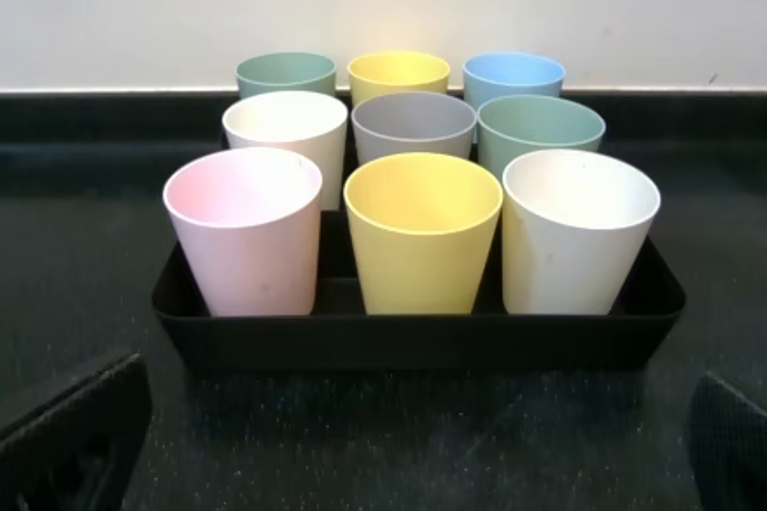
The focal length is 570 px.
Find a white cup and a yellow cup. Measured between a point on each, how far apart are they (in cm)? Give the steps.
White cup: pixel (582, 198), depth ≈ 30.0 cm
Yellow cup: pixel (422, 198), depth ≈ 29.8 cm
Gap in the image plane ≈ 8.4 cm
Depth gap = 30.0 − 29.8 = 0.2 cm
Distance = √(gap in the image plane² + depth gap²) = √(8.4² + 0.2²) = 8.4 cm
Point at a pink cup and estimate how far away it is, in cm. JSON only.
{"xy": [244, 193], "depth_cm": 30.6}
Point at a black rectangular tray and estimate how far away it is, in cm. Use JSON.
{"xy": [337, 340], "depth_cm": 27.2}
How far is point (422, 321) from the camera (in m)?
0.26
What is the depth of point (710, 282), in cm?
35.3
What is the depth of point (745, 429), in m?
0.08
